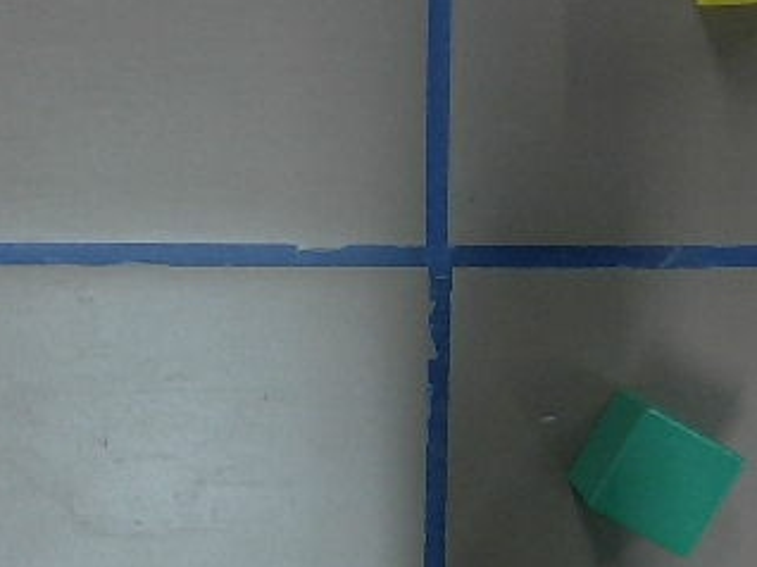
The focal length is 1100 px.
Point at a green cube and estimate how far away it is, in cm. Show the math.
Pixel: (648, 470)
Endpoints: (592, 439), (718, 512)
Size in the image = √((718 - 592)² + (512 - 439)²) = 146 px
True size ≈ 6.1 cm
Distance from the camera = focal length · true size / size in the image = 1100 · 6.1 / 146 = 46.0 cm
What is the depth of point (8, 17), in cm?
47.0
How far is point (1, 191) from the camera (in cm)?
48.3
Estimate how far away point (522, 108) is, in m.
0.48
